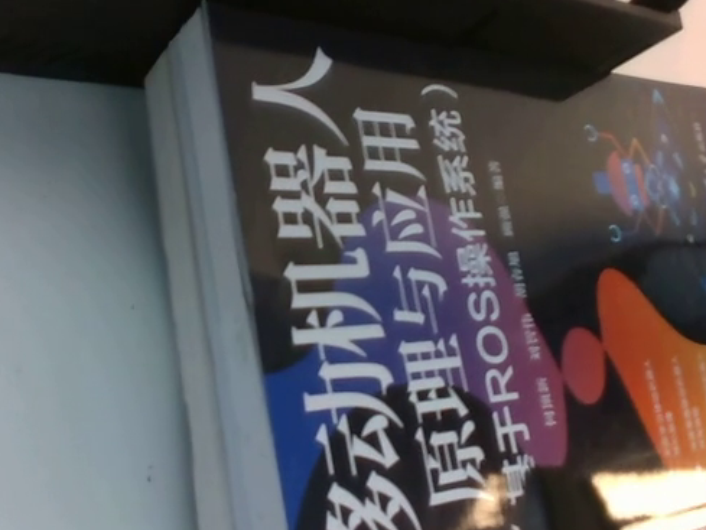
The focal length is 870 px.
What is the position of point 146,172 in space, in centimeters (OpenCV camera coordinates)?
(-7.5, -3.4, 31.7)

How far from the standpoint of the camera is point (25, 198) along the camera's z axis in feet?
0.941

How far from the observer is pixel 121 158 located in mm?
313

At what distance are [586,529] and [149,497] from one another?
8.23 inches

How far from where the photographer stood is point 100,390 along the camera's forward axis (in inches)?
10.88

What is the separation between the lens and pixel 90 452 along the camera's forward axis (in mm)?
267

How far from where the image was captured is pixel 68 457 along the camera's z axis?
0.862 ft

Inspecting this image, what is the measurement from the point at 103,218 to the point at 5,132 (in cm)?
4.2

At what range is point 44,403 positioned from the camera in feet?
0.866

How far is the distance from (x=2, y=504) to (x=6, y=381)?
0.036 metres

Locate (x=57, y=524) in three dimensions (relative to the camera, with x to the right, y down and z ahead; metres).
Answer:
(-0.088, 0.077, 0.253)

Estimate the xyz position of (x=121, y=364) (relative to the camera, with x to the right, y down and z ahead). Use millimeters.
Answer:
(-76, 33, 284)

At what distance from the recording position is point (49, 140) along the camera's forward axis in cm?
29.9

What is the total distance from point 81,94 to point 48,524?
0.150 meters

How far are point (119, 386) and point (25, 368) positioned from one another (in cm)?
3.1

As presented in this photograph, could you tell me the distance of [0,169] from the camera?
0.936 ft

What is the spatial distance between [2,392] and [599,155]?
26.8 centimetres

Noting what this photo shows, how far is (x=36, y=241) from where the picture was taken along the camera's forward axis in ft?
0.927
